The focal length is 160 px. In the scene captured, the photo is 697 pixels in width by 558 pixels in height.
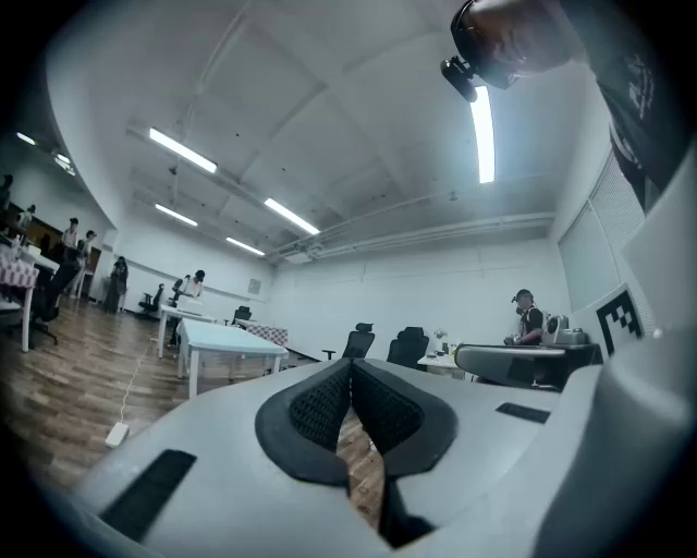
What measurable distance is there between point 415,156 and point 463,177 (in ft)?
3.315

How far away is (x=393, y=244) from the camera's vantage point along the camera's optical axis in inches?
120.60

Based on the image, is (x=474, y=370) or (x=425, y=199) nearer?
(x=474, y=370)

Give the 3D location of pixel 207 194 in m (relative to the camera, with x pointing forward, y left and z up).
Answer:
(2.987, 3.445, 2.026)

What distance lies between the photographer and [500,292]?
206.3 centimetres

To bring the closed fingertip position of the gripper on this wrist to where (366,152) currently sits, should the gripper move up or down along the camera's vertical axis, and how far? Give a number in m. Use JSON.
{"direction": "up", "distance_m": 2.171}

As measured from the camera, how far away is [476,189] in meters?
2.293

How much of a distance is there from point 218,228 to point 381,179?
4.994 meters

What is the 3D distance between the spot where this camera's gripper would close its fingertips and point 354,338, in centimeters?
260.0

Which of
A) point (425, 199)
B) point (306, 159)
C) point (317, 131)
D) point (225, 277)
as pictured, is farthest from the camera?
point (225, 277)

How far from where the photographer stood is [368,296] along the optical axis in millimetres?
3541

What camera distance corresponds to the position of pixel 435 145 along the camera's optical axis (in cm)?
198.6

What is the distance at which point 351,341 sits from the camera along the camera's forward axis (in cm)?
253.8

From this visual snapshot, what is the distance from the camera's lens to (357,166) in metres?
2.633

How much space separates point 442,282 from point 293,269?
4.648 metres

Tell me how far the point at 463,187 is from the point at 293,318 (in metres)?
5.280

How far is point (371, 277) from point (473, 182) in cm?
285.0

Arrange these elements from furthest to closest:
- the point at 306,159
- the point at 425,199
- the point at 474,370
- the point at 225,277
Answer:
the point at 225,277
the point at 425,199
the point at 306,159
the point at 474,370

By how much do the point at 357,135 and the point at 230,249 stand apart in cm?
521.1

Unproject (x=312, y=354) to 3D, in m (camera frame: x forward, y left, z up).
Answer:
(3.955, 0.964, -1.995)

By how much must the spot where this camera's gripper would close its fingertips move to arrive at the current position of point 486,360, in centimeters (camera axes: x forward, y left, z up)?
(0.5, -11.8, -2.3)

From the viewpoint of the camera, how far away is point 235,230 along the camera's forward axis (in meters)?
4.232

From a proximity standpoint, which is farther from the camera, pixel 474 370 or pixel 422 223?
pixel 422 223

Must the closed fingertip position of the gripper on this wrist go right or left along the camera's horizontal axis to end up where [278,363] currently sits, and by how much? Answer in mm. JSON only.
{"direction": "left", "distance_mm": 660}

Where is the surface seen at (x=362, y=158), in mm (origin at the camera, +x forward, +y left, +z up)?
(2481, -223, 2076)

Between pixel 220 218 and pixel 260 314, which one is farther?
pixel 260 314

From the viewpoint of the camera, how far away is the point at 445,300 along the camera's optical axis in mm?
2581
